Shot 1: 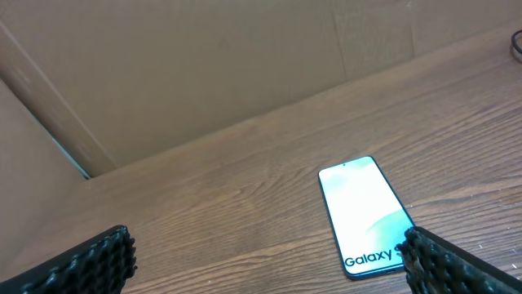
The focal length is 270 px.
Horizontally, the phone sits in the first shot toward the right.
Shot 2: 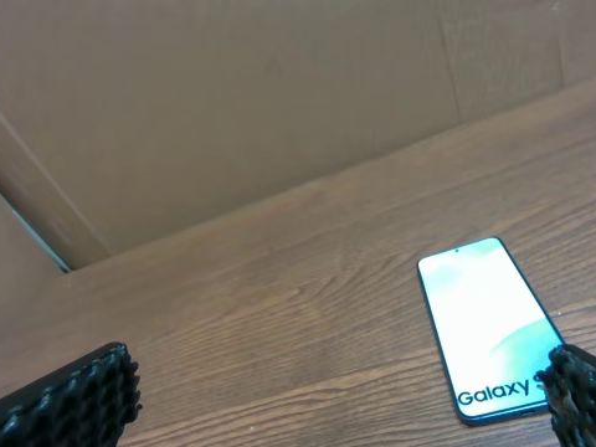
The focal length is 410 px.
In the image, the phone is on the right.
